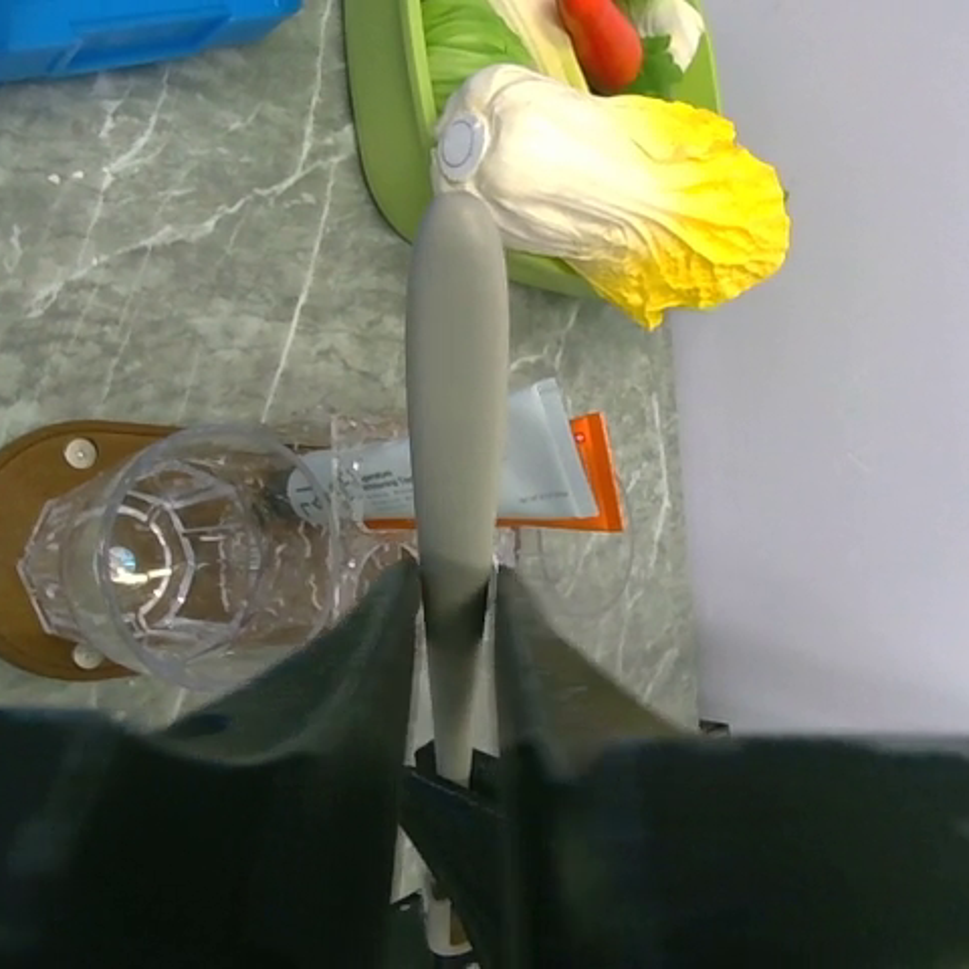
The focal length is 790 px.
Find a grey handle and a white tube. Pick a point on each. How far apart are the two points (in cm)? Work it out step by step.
Grey handle: at (457, 303), depth ~ 10.9 cm
White tube: at (542, 475), depth ~ 27.2 cm
Gap across the image ~ 3.1 cm
Depth gap = 27.2 - 10.9 = 16.3 cm
Straight-line distance = sqrt(gap across the image**2 + depth gap**2) = sqrt(3.1**2 + 16.3**2) = 16.6 cm
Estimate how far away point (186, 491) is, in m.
0.303
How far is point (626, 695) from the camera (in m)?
0.090
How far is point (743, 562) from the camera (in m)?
0.730
